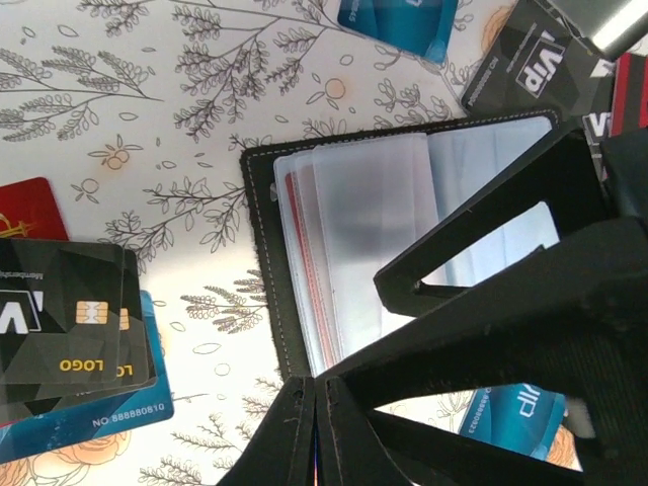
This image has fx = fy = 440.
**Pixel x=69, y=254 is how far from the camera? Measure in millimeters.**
162mm

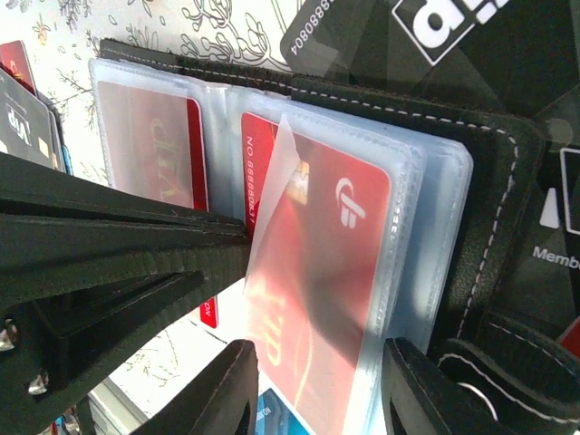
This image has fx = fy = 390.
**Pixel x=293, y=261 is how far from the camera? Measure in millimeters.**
103mm

